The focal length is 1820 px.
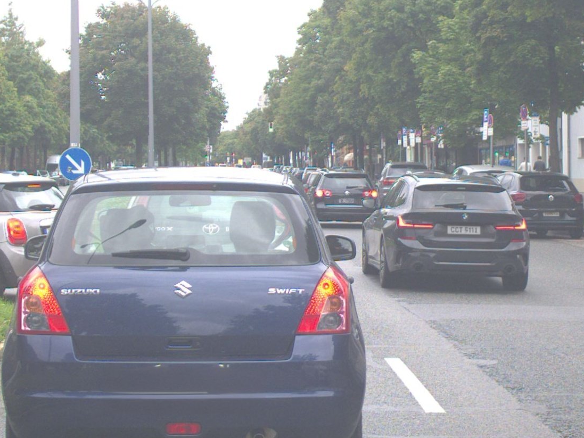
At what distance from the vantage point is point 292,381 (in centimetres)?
805

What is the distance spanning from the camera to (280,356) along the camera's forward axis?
26.6ft

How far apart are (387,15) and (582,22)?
19278 millimetres

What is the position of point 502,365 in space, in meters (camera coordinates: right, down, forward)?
(1.63, 1.12, 14.12)

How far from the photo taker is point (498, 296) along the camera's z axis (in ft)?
71.3

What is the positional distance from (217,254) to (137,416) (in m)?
0.80

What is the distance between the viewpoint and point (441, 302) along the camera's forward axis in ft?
68.0

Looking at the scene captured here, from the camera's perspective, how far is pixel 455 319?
18383 millimetres

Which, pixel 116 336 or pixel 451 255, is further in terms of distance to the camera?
pixel 451 255

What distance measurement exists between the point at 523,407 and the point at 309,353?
3828mm

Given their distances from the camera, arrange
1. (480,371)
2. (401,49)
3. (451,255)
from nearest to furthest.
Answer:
(480,371), (451,255), (401,49)

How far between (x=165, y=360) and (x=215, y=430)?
374mm

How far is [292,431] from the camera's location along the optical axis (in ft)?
26.4

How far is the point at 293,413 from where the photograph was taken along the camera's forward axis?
26.4 feet

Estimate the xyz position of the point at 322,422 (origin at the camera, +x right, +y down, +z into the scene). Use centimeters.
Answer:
(13, 89, 803)

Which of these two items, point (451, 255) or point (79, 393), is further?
point (451, 255)

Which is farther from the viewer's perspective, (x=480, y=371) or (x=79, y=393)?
(x=480, y=371)

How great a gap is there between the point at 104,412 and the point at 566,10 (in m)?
35.5

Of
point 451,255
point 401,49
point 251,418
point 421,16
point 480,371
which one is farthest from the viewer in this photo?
point 401,49

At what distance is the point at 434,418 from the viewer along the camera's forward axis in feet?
36.8

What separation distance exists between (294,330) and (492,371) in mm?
5766

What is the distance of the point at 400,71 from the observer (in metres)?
65.6

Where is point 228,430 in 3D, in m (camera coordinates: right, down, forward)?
(-0.28, 0.93, 8.05)
